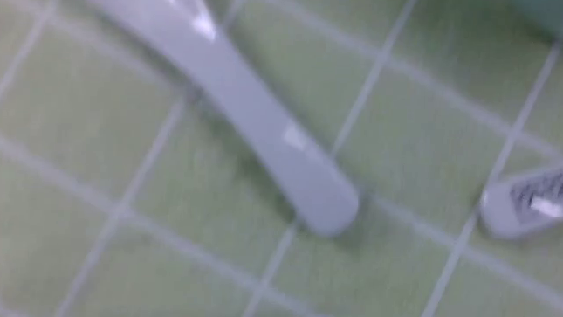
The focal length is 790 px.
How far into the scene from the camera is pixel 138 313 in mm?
230

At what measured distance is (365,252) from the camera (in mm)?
237

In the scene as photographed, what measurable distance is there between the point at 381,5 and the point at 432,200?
6.4 centimetres

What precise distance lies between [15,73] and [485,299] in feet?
0.515

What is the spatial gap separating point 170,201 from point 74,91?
0.044 m

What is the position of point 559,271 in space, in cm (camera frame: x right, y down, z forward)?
(8.6, 3.5, 23.9)

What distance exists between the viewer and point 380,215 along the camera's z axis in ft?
0.787

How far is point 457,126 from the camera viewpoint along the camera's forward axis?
0.811 feet

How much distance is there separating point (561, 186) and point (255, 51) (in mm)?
102

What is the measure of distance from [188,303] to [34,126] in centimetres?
7.0

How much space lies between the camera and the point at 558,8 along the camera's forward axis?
0.220 metres

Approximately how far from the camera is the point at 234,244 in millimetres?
236

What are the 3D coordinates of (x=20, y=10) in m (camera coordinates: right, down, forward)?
(-0.079, -0.044, 0.246)

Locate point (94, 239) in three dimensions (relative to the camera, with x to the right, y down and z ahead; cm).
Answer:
(-5.5, 2.4, 23.4)

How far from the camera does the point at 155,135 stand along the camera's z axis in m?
0.241

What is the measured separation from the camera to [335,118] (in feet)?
0.805

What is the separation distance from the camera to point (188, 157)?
24.1 centimetres

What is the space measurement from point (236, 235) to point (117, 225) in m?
0.035
